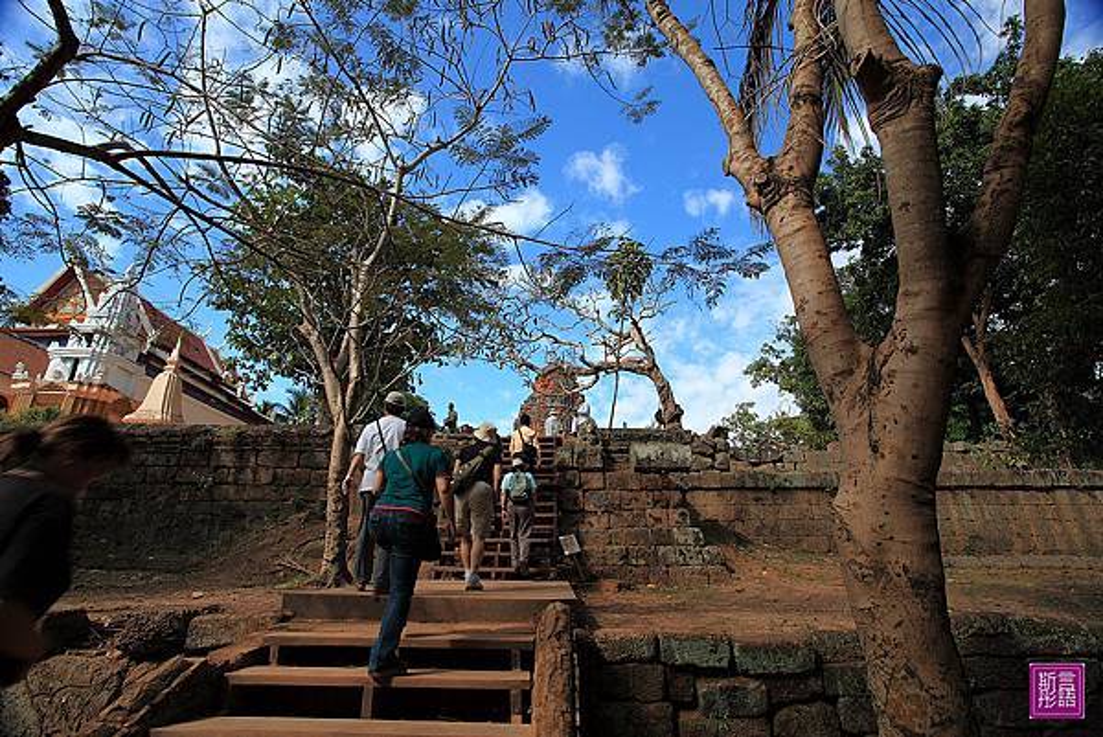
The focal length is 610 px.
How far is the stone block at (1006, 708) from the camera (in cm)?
395.7
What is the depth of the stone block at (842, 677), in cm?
394.9
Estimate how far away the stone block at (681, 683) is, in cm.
394.5
